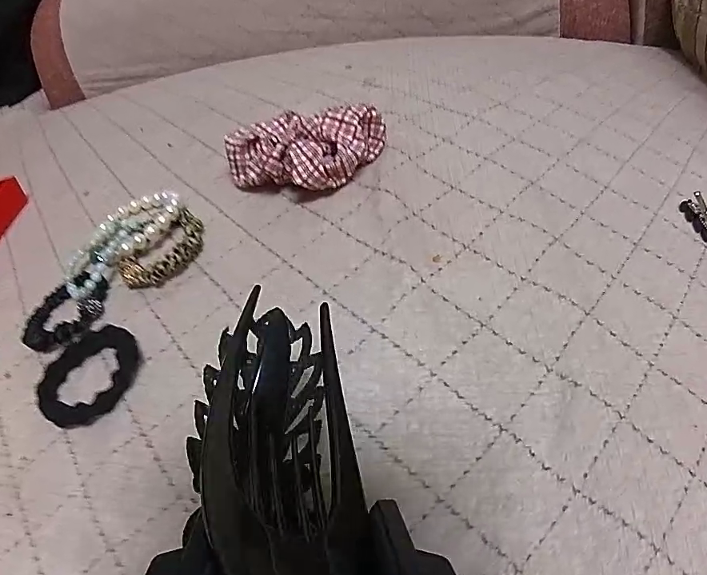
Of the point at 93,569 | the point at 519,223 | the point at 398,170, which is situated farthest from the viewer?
the point at 398,170

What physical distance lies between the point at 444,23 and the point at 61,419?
0.538 m

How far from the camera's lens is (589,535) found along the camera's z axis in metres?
0.126

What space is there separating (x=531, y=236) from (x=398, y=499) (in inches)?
5.77

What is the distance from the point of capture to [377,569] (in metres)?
0.093

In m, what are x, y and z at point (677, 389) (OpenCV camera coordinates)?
(0.128, 0.032, 0.159)

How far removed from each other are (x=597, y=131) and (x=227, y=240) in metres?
0.258

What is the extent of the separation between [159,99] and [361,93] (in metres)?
0.225

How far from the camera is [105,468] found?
0.555 ft

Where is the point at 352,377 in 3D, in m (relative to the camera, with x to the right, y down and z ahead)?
(0.000, 0.035, 0.187)

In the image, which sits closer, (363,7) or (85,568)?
(85,568)

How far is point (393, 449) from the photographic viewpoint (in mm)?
162

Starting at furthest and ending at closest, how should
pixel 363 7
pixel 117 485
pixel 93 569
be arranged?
pixel 363 7 → pixel 117 485 → pixel 93 569

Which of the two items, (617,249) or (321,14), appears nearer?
(617,249)

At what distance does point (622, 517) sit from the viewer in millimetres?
127

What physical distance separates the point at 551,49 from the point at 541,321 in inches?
14.97

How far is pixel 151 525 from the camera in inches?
5.90

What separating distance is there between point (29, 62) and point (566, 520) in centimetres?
87.7

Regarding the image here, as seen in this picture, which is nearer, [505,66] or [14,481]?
[14,481]

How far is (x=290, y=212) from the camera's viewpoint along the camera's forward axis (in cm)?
27.5

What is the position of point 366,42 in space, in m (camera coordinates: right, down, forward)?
(0.021, -0.266, 0.486)

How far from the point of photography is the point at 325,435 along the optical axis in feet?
0.422

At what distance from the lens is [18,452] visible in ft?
0.588
